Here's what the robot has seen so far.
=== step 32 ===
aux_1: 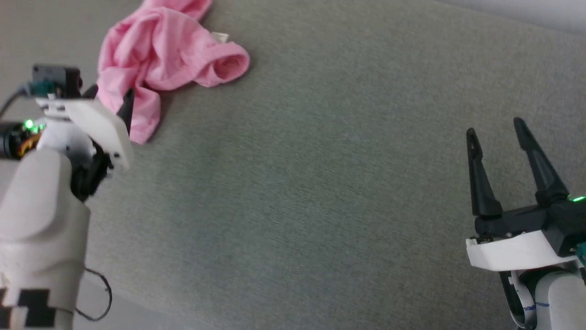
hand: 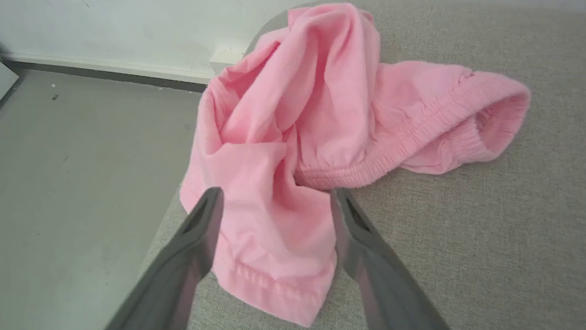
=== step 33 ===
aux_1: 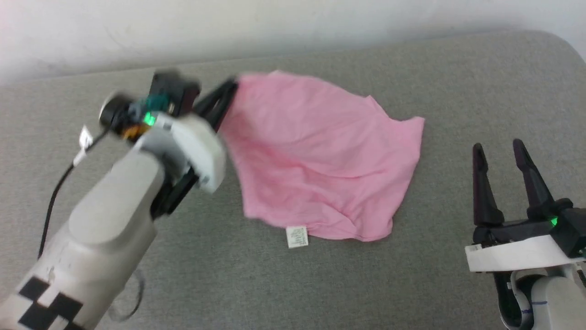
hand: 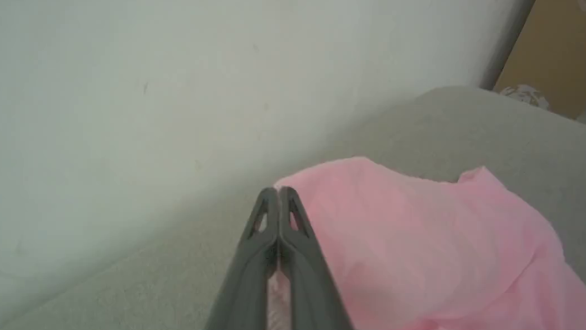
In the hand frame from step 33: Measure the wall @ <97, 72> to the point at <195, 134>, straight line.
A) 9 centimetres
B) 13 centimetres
B) 13 centimetres
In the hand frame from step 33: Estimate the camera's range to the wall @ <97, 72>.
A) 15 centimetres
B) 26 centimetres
B) 26 centimetres
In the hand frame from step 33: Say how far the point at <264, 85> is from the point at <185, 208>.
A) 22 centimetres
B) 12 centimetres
A) 22 centimetres
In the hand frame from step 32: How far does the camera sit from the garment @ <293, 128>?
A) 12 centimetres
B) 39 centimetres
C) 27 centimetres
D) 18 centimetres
D) 18 centimetres
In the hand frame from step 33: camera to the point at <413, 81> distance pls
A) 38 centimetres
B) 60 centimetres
B) 60 centimetres
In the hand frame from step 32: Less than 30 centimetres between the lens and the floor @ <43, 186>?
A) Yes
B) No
B) No
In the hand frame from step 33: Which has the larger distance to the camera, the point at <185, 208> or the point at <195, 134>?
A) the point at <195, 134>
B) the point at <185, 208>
B) the point at <185, 208>
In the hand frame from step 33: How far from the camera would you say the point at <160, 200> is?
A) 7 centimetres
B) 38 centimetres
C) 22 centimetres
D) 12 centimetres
B) 38 centimetres
